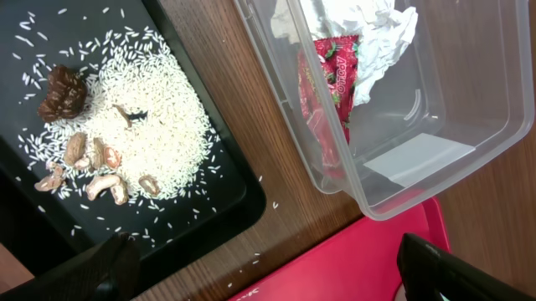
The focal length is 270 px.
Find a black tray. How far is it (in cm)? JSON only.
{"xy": [199, 233], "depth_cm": 27.4}
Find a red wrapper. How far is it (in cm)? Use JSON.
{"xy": [336, 48], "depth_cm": 25.3}
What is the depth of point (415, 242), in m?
0.085
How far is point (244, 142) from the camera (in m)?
0.275
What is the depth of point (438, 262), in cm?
7.3
